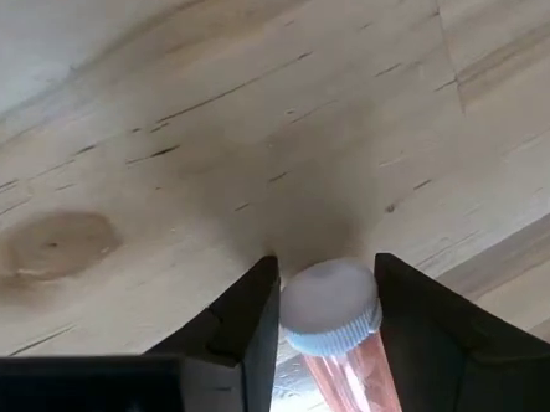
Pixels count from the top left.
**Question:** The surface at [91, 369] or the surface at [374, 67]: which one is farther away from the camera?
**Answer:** surface at [374, 67]

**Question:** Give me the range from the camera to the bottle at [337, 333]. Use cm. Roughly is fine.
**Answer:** 9

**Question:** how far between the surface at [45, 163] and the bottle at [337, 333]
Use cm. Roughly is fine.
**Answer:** 7

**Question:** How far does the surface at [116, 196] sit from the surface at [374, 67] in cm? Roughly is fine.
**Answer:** 7

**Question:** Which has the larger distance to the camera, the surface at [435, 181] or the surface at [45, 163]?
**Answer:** surface at [435, 181]

